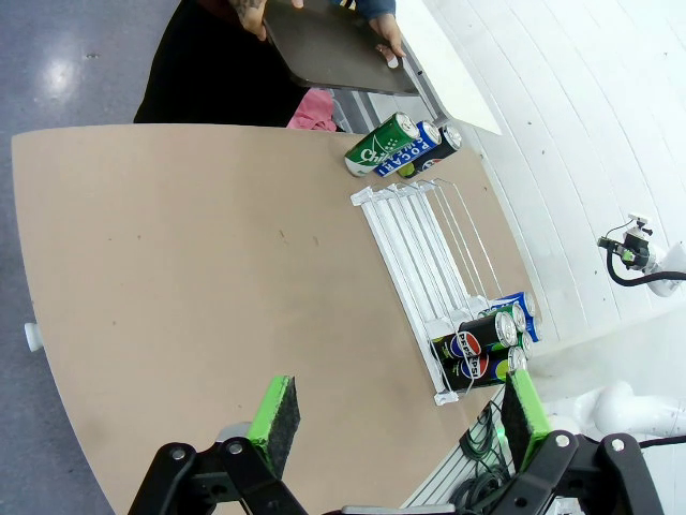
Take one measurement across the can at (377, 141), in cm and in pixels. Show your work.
Actual size ~ 4.5 cm
Edges: (371, 132), (387, 155)
Size in the image = sqrt((387 - 371)**2 + (155 - 132)**2) = 28 px
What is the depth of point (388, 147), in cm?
58.8
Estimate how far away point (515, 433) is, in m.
0.107
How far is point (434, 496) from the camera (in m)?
0.743
